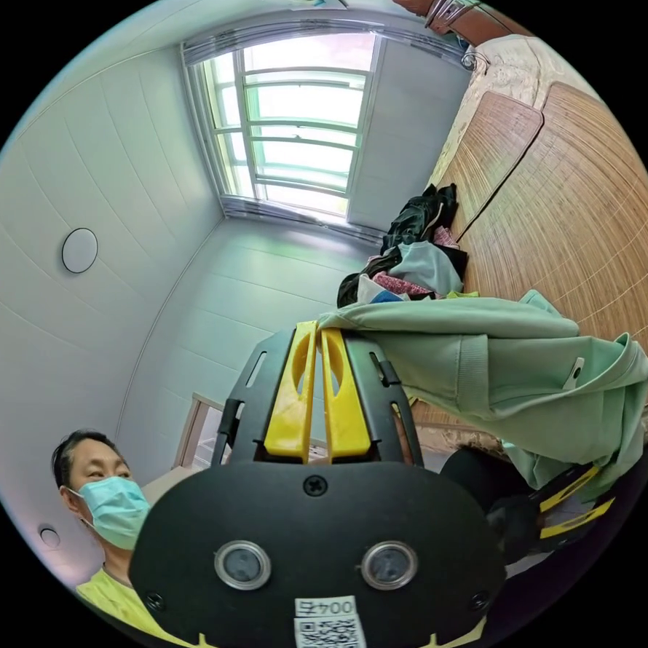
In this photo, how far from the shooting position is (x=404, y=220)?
1.331 m

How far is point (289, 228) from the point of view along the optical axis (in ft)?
13.227

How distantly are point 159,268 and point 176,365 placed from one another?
181.8 cm

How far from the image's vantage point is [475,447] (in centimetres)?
49.9

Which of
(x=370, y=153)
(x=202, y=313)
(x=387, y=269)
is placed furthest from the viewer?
(x=202, y=313)

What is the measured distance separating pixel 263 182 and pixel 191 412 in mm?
4420

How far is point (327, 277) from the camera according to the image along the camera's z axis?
12.002 feet

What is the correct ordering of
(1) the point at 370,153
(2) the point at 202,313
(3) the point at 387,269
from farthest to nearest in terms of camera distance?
(2) the point at 202,313
(1) the point at 370,153
(3) the point at 387,269

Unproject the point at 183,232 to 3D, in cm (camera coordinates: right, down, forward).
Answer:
(-269.8, -181.0, 319.1)

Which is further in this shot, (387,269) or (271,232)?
(271,232)

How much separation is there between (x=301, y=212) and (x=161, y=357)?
3.876 metres

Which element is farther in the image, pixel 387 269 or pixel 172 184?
pixel 172 184

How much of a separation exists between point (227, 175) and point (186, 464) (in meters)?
5.737

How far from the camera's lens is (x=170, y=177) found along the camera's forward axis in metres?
2.243

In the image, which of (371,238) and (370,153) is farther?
(371,238)

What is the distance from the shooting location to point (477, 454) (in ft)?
1.514

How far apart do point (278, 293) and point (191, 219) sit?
238.1cm

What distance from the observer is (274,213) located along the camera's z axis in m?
3.782

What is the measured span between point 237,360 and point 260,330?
63.3 centimetres

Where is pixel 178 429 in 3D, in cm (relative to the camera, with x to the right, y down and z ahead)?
(-251.1, 181.0, 268.4)

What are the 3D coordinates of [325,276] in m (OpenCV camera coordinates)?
(0.023, -0.869, 3.662)

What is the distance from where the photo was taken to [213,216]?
12.576ft

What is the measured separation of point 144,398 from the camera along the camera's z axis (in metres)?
2.772
